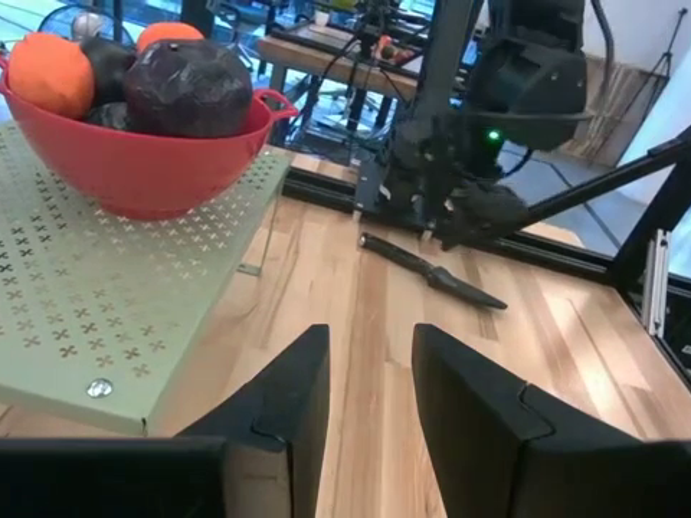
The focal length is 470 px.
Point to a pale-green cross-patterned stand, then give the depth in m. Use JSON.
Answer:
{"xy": [32, 289], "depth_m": 0.220}

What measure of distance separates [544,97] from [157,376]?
35.6 cm

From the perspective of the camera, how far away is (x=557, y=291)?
657 mm

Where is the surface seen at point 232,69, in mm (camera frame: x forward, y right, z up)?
(244, -59, 99)

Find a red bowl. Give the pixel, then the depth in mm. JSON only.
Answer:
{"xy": [147, 166], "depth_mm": 245}

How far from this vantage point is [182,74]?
23.0 cm

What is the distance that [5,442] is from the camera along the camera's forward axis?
3.4 cm

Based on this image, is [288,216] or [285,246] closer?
[285,246]

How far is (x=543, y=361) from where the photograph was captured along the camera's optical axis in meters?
0.507

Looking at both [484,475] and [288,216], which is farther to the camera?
[288,216]

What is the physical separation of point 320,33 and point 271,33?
1.063 feet

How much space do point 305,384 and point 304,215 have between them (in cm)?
58.7

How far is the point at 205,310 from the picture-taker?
9.51 inches

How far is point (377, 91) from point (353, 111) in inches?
51.28

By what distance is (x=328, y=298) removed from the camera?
1.653 feet

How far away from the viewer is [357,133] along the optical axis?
124.28 inches

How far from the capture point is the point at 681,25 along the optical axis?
3.996 meters

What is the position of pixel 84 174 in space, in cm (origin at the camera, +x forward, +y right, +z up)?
(25.1, -14.3, 4.6)

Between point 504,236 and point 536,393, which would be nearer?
point 536,393
